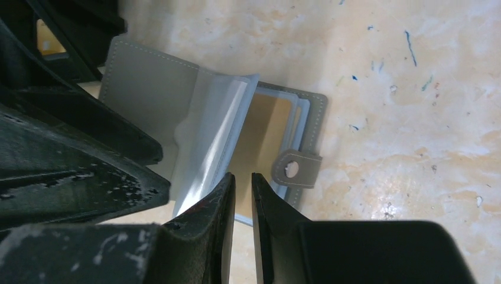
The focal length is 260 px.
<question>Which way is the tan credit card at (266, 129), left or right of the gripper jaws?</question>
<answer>right</answer>
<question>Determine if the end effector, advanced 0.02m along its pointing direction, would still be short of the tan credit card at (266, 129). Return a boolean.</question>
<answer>True</answer>
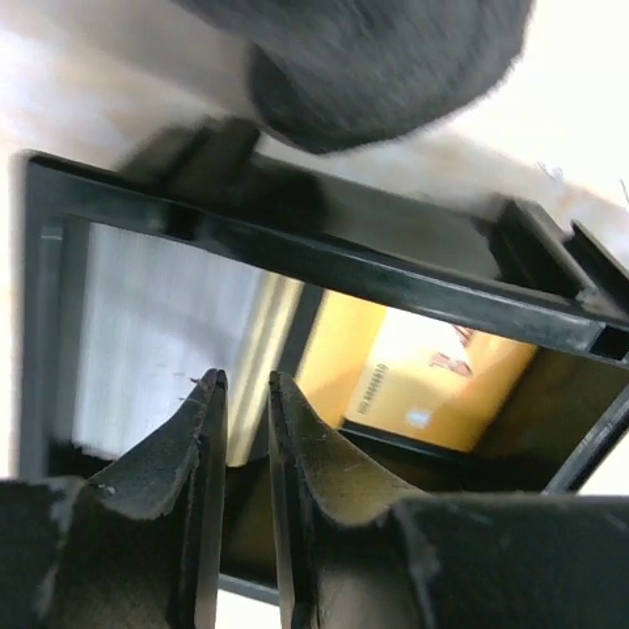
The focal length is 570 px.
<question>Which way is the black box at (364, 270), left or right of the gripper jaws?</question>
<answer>right</answer>
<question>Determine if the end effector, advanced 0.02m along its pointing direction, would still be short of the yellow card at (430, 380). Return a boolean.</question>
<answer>True</answer>
